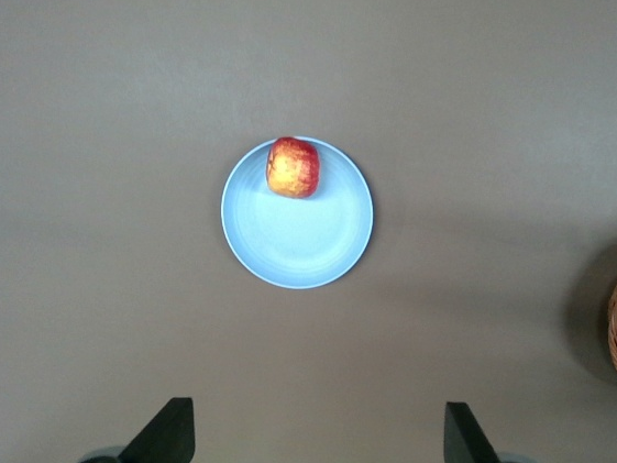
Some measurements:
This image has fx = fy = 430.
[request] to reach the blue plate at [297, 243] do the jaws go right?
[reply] no
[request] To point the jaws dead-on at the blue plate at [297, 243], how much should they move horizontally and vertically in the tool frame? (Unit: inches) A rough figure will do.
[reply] 2 in left, then 2 in up
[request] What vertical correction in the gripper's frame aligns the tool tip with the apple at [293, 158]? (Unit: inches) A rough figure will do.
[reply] 6 in up
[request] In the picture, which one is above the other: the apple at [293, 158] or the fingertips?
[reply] the apple at [293, 158]
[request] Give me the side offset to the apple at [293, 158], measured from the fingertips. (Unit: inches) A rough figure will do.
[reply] 2 in left
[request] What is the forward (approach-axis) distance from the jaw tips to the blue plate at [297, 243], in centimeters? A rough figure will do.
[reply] 44 cm
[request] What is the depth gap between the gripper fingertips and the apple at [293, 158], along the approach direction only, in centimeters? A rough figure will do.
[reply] 36 cm
